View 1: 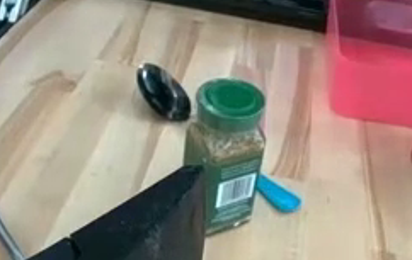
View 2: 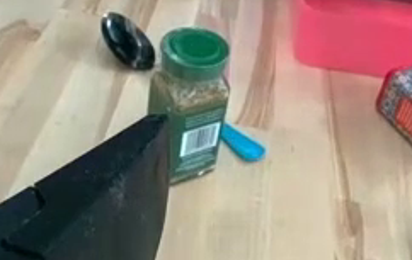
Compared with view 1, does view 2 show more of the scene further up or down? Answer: down
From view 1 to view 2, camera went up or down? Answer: down
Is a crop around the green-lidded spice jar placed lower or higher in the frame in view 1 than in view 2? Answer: lower
